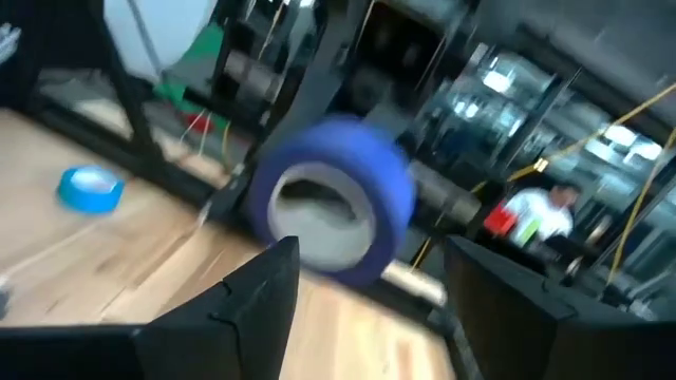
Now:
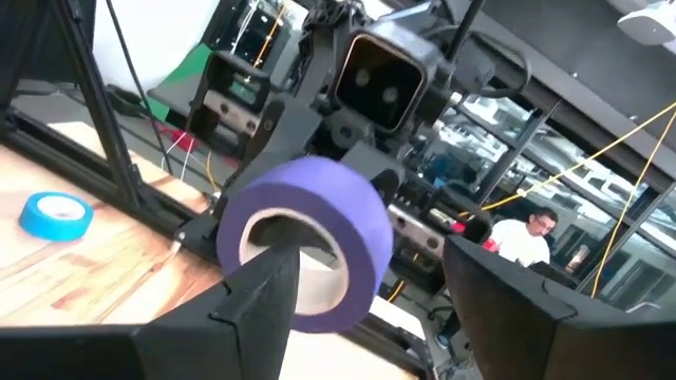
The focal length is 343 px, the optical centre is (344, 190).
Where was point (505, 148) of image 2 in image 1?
[524, 118]
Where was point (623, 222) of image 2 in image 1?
[647, 193]
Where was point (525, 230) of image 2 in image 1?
[545, 201]
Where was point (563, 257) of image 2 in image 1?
[583, 230]
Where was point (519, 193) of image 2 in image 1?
[537, 166]
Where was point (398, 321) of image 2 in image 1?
[419, 283]
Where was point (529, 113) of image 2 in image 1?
[549, 80]
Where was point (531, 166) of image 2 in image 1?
[553, 134]
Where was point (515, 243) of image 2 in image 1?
[535, 215]
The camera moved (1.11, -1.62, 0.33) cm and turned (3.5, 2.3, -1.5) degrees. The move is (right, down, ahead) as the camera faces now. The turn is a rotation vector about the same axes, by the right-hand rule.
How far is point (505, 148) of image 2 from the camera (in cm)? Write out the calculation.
Match in image 1: (524, 118)
Lens distortion: small
Without the rotation = (524, 118) rotated by (-3.5, -2.3, 1.5) degrees = (507, 145)
Disparity in y = 145 - 148 = -3 px, too small to triangulate
Estimated depth: about 310.2 cm
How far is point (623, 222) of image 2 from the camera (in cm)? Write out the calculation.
Match in image 1: (647, 193)
Lens distortion: small
Without the rotation = (647, 193) rotated by (-3.5, -2.3, 1.5) degrees = (624, 221)
Disparity in x = 624 - 623 = 1 px, too small to triangulate
Estimated depth: about 303.0 cm
